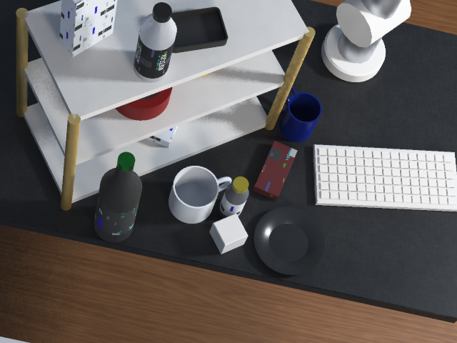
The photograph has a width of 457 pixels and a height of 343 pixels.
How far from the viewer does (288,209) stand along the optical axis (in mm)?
2352

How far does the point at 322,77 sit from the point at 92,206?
57.2cm

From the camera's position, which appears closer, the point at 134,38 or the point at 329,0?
the point at 134,38

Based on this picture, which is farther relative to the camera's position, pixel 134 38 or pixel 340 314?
pixel 340 314

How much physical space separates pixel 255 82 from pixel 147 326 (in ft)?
3.639

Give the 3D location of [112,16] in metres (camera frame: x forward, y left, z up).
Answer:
(1.974, 0.194, 0.259)

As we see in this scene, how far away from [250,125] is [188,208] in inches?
10.13

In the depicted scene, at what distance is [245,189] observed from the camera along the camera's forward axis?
7.303 ft

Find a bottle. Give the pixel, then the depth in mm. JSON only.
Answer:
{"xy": [234, 197], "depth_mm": 2247}

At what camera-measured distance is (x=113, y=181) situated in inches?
81.92

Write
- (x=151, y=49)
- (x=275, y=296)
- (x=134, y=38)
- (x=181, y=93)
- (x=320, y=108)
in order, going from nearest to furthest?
(x=151, y=49), (x=134, y=38), (x=181, y=93), (x=320, y=108), (x=275, y=296)

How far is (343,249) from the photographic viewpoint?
2350 mm

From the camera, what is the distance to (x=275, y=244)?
91.63 inches

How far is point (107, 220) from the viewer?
2.186 m

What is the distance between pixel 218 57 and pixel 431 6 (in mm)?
1829

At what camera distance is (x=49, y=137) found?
2329 millimetres

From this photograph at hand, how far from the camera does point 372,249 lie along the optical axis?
2.361m

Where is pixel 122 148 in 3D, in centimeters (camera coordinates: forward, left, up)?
(234.4, 21.0, 4.5)

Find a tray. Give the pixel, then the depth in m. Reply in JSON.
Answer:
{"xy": [198, 29], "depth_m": 2.060}
